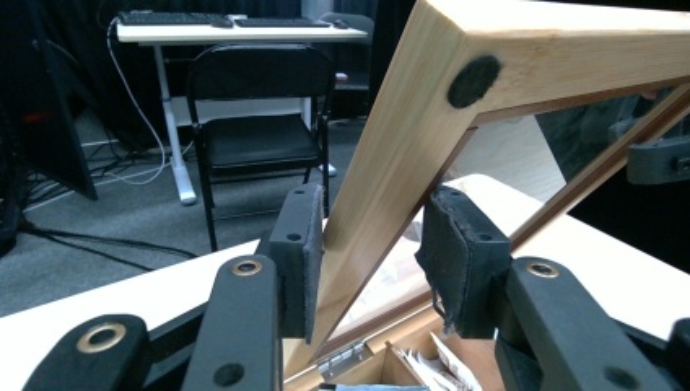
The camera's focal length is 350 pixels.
(1) Camera-to-point at <85, 35> range? Round it.
Solution: 5 ft.
(2) The point at <82, 41> or the point at <150, 39>: which one is nearer the camera?
Solution: The point at <150, 39>.
(3) How far from the point at <150, 39> is the point at <82, 41>? Round it.
Solution: 2 ft.
(4) Which of the point at <26, 59> or the point at <334, 28> is the shorter distance from the camera?
Solution: The point at <26, 59>.
(5) Estimate the distance that separates the point at <334, 28> and the point at <26, 59>. Round it.
Solution: 4 ft.
(6) I need to know if the point at <64, 136> is closer than 2 ft to the camera.
Solution: No.
(7) Distance between the point at <113, 266> and the point at <85, 35> please
Round it.
Solution: 3 ft.
(8) How far does the camera sit from the point at <113, 266>? Round it.
Solution: 4 ft.
